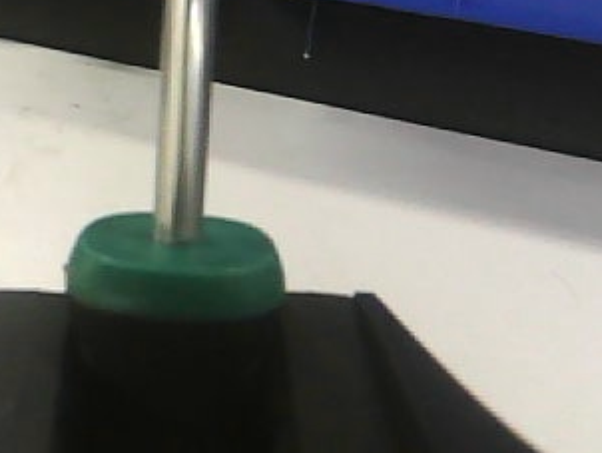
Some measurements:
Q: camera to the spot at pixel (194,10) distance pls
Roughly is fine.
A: 11 centimetres
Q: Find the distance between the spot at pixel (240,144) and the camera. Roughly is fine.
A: 63 centimetres
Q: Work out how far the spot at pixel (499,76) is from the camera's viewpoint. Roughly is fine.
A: 63 centimetres
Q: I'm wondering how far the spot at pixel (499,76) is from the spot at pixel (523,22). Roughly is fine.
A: 4 centimetres
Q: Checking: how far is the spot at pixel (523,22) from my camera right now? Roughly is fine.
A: 62 centimetres
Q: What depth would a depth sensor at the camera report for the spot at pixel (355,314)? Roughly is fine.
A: 11 centimetres
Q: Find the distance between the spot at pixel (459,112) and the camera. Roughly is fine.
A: 64 centimetres
